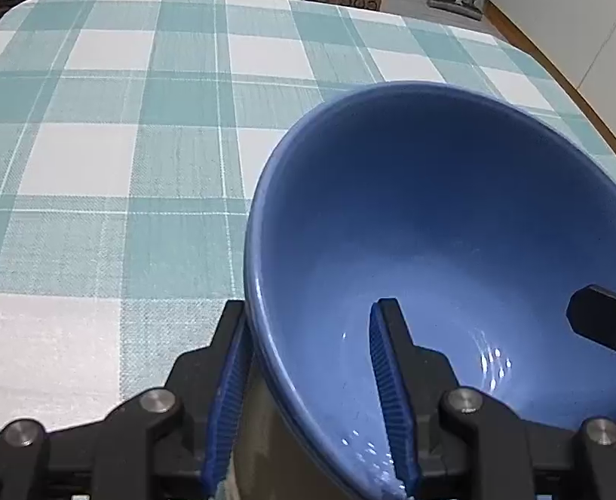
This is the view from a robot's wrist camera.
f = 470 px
From the camera, the point at (98, 138) is more distant than the point at (99, 288) by 6.6 cm.
From the viewpoint of this photo, the point at (268, 187) is 12.5 cm away.
The depth at the point at (412, 313) is 19.4 cm.
When the point at (525, 391) and the point at (186, 296) are compared by distance to the camera, the closer is the point at (525, 391).
As far as I can tell, the point at (136, 367) is 21.2 cm from the camera.
